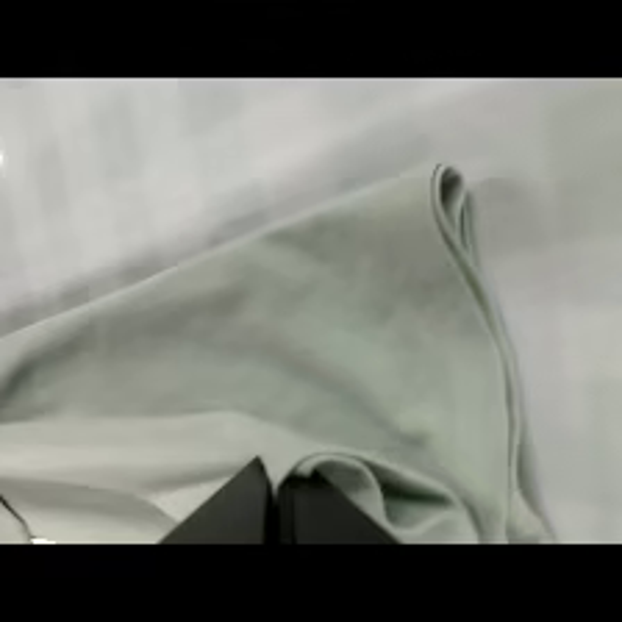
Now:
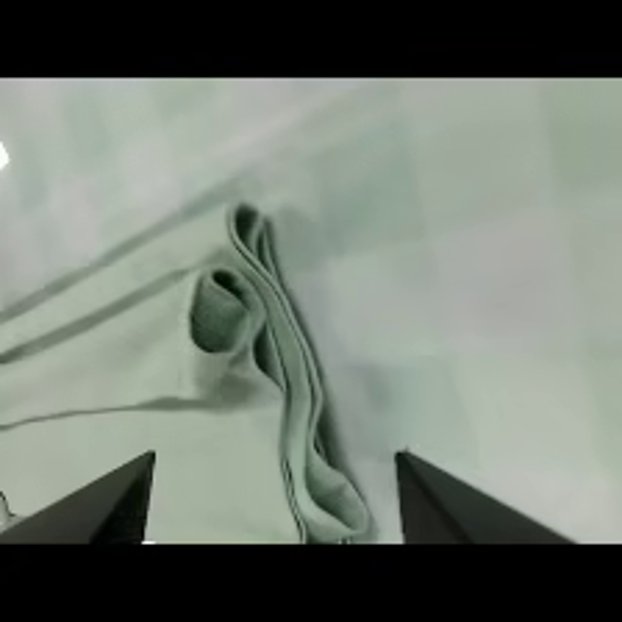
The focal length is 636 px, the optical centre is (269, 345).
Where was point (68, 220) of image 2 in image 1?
[145, 202]
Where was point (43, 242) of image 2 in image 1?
[107, 227]
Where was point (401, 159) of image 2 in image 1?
out of view
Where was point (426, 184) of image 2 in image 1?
out of view
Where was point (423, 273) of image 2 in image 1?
out of view
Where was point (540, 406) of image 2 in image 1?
out of view
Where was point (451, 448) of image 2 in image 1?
out of view
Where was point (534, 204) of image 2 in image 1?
out of view
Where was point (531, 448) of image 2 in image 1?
out of view
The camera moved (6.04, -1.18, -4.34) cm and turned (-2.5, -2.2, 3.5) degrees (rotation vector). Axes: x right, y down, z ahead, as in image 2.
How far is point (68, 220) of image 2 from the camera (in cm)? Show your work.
Match in image 1: (145, 202)
Lens distortion: small
Corrected for the turn = (145, 202) rotated by (2.5, 2.2, -3.5) degrees = (160, 181)
Disparity in x = 160 - 68 = 92 px
Pixels from centre = 160 - 269 = -109 px
Depth = (focal length · move right - pixels from centre · move ahead) / disparity = (636 · 6.04 - (-109) · (-4.34)) / 92 = (3841.44 - 473.06) / 92 = 3368.38 / 92 = 36.6 cm
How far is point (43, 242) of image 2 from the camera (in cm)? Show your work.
Match in image 1: (107, 227)
Lens distortion: small
Corrected for the turn = (107, 227) rotated by (2.5, 2.2, -3.5) degrees = (124, 209)
Disparity in x = 124 - 43 = 81 px
Pixels from centre = 124 - 269 = -145 px
Depth = (focal length · move right - pixels from centre · move ahead) / disparity = (636 · 6.04 - (-145) · (-4.34)) / 81 = (3841.44 - 629.3) / 81 = 3212.14 / 81 = 39.7 cm
